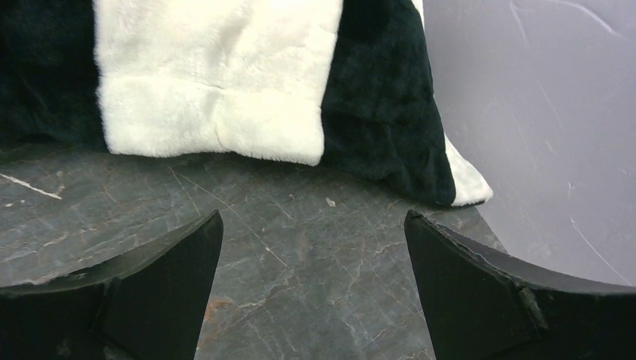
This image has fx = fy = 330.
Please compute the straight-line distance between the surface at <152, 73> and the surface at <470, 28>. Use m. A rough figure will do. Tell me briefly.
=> They're about 0.32 m apart.
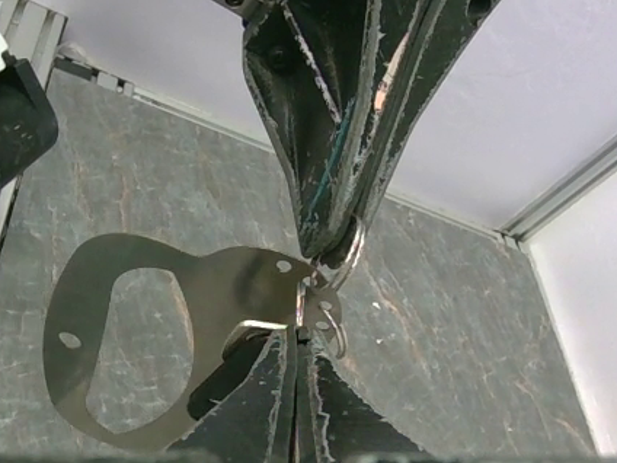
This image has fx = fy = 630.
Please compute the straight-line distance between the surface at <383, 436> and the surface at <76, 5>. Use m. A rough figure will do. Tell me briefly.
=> They're about 0.72 m apart.
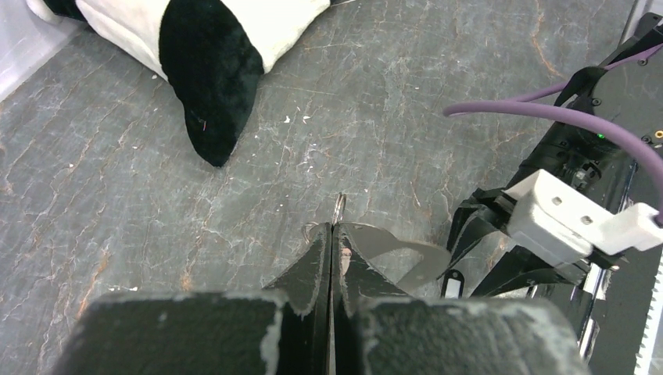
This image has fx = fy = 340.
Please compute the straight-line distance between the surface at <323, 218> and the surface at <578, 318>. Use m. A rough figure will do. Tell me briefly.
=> They're about 0.30 m apart.
